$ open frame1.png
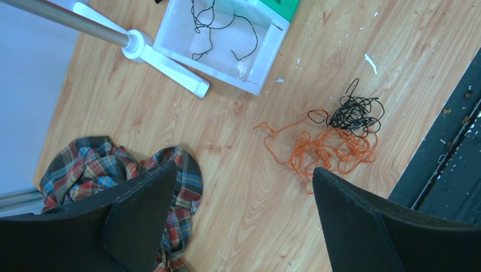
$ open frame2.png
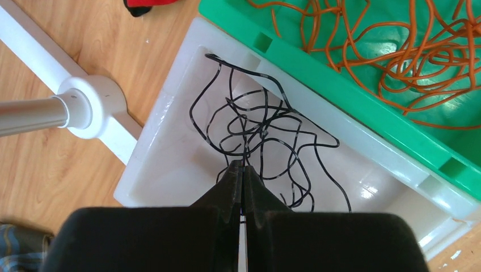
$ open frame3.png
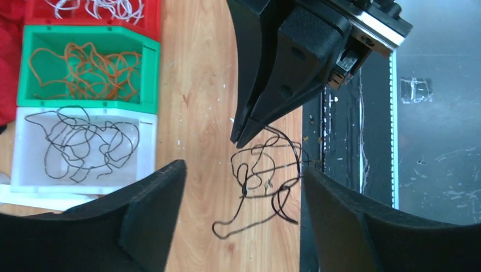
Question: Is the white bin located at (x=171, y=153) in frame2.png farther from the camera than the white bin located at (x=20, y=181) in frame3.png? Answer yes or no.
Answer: No.

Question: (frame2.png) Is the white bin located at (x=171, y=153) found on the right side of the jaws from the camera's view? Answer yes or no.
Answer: No.

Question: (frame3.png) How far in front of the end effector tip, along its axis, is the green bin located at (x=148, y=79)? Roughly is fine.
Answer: Around 24 cm.

